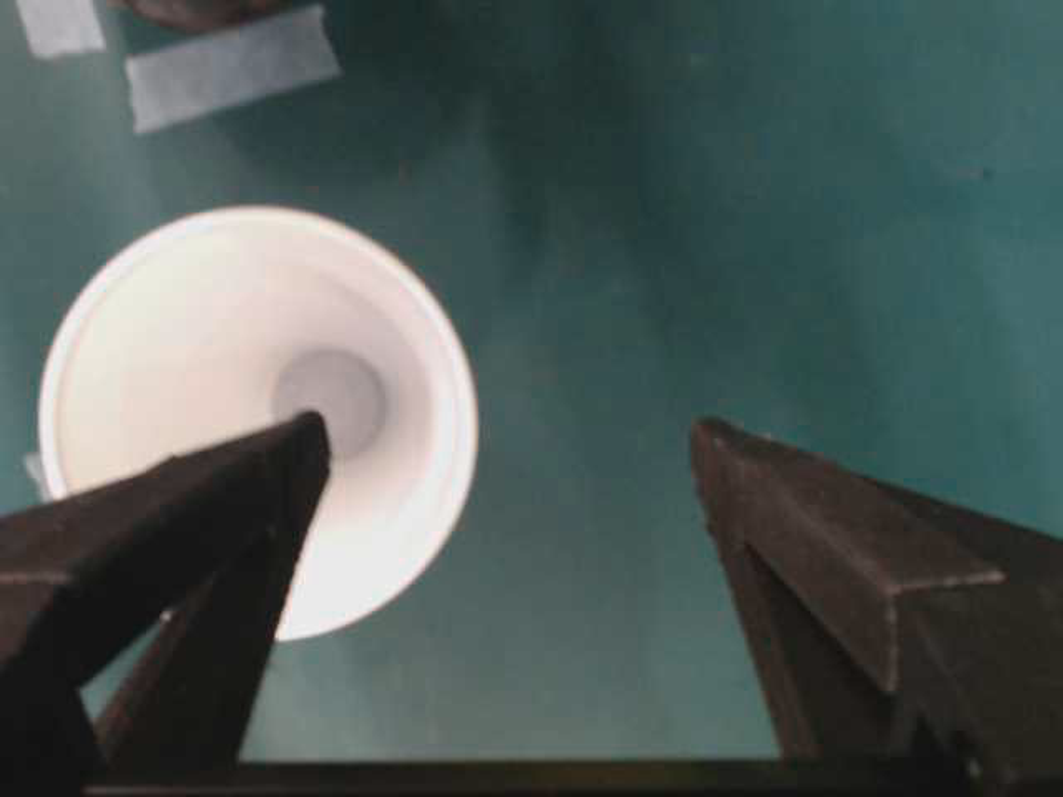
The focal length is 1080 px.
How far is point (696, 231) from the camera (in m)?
0.278
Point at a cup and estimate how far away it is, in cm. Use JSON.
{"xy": [249, 400], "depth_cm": 26.8}
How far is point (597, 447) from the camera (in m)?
0.279
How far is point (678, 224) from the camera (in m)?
0.277
